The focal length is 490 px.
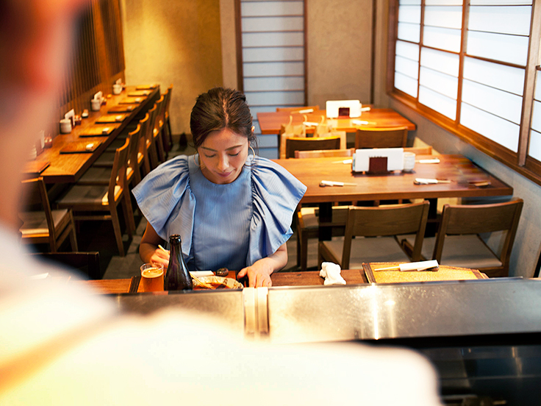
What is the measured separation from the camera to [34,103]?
1.11 ft

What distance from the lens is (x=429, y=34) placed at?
4.68 metres

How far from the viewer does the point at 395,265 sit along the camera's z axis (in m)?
1.69

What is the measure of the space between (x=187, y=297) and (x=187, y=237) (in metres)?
0.97

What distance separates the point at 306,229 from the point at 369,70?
3.89 meters

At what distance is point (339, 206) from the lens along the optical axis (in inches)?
158

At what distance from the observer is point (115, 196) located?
3.91 meters

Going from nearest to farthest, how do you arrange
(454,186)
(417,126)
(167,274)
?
(167,274)
(454,186)
(417,126)

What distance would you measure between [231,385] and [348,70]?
6311mm

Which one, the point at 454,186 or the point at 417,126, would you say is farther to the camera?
the point at 417,126

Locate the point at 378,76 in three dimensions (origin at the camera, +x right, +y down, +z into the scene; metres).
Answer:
(1.41, -1.64, 6.37)

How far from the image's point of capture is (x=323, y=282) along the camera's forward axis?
1.60 m

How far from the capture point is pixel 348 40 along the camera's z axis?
640 cm

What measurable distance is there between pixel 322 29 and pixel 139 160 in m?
3.09

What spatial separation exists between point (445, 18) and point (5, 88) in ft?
14.9

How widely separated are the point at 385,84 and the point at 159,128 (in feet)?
9.73

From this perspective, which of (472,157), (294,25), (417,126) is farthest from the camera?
(294,25)

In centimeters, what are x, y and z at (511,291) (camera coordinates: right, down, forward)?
(35, 13, 72)

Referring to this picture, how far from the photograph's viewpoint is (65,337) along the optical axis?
2.10ft

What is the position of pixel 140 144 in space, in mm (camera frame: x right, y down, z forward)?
(-1352, -609, 5027)

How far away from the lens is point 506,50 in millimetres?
3243

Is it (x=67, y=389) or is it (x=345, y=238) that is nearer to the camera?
(x=67, y=389)

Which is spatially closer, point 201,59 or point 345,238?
point 345,238
